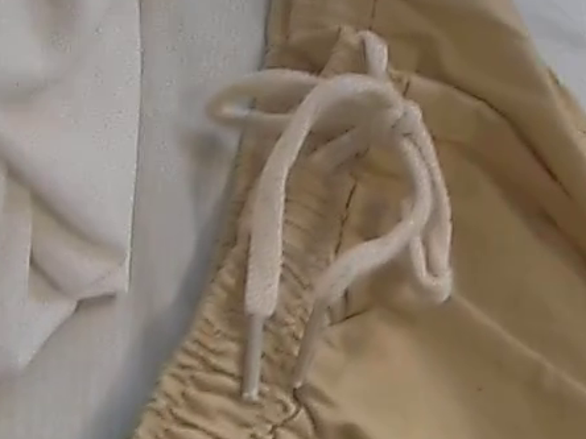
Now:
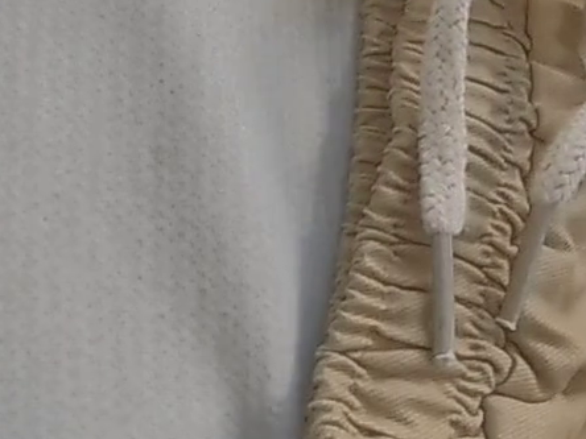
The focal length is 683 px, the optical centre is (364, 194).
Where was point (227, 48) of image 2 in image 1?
out of view
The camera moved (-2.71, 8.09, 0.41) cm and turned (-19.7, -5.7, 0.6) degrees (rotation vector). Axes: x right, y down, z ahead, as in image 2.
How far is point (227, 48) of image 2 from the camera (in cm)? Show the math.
Same point in image 1: out of view, so can't triangulate
Depth by eye ≈ 11.0 cm
